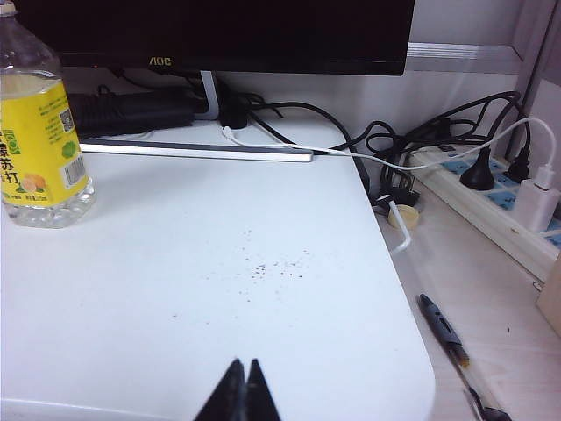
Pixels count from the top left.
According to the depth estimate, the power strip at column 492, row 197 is forty-four centimetres from the camera.
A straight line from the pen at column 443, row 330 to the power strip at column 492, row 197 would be twenty centimetres long.
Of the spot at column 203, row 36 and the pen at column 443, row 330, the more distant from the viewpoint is the spot at column 203, row 36.
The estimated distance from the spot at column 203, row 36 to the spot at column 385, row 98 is twenty-seven centimetres.
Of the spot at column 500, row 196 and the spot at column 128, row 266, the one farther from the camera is the spot at column 500, row 196.
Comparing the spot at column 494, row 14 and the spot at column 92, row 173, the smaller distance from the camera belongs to the spot at column 92, row 173.
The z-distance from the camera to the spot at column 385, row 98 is fifty-eight centimetres.
